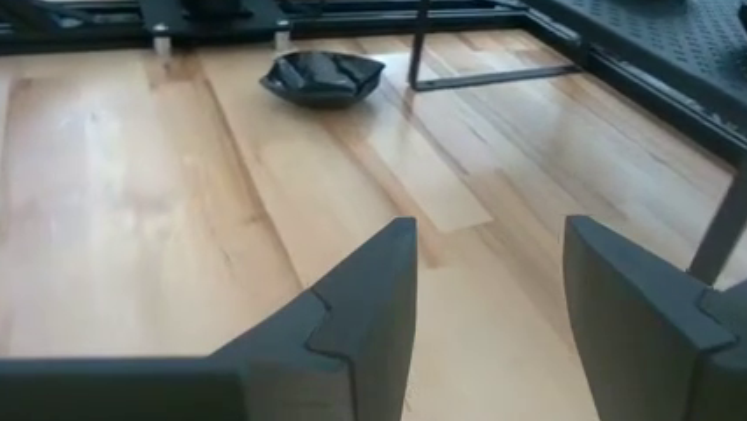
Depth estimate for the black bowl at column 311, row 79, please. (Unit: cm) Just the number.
46.0
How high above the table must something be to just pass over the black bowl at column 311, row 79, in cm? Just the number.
3.1
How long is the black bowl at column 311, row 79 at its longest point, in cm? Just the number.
9.5
